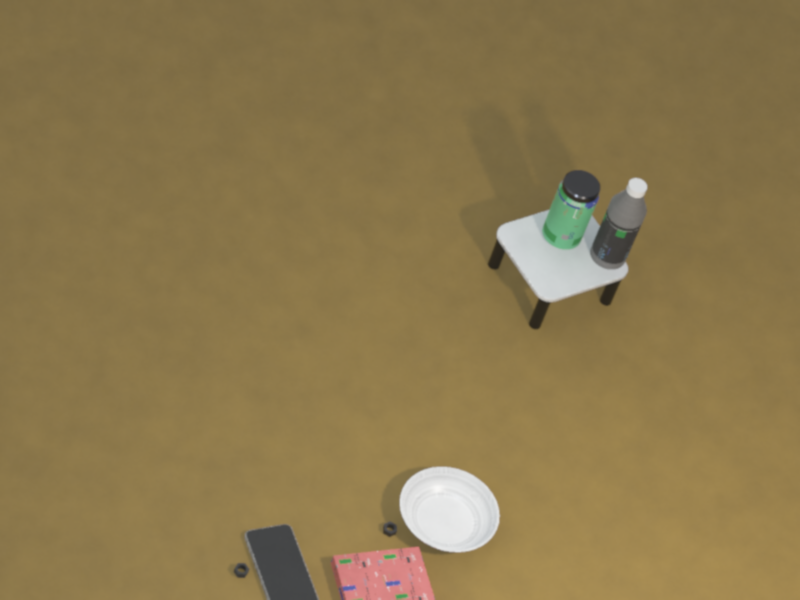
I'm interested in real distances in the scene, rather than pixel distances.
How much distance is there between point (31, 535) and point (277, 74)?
1.04 m

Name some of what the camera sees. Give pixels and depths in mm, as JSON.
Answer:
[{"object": "jar", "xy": [571, 209], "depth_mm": 4423}]

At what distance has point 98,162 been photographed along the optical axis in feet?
14.82

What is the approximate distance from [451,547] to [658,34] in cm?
123.2

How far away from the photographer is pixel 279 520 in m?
4.16

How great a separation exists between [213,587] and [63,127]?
0.90 m

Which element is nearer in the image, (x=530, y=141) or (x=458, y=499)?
(x=458, y=499)

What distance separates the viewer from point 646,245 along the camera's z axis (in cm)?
466.6

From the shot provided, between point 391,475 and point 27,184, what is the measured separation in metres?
0.76

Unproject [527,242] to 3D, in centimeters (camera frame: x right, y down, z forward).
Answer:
(20.5, -9.3, 449.7)

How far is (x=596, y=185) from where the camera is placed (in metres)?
4.43

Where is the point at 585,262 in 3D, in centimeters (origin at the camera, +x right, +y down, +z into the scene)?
(29.8, -6.0, 449.7)

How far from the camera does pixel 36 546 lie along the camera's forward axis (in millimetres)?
4037

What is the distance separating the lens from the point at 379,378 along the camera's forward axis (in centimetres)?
436.6

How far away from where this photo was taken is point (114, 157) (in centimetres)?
453.2

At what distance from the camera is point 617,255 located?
4471 mm

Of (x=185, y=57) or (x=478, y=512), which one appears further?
(x=185, y=57)

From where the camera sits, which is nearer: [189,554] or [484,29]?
[189,554]
